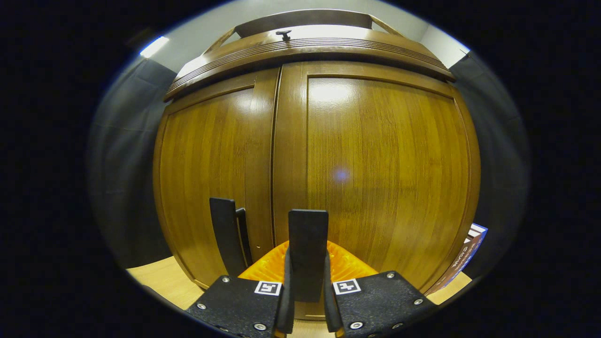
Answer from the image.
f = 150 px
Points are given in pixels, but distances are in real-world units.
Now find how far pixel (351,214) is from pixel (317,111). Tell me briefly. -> Around 12.9cm.
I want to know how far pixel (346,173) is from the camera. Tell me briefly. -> The camera is 14.4cm from pixel (346,173).
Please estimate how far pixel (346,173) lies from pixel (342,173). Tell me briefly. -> Close to 0.4cm.
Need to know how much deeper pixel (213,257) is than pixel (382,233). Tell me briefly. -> About 3.2cm further away.
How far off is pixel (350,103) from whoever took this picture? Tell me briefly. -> Roughly 14.5cm.
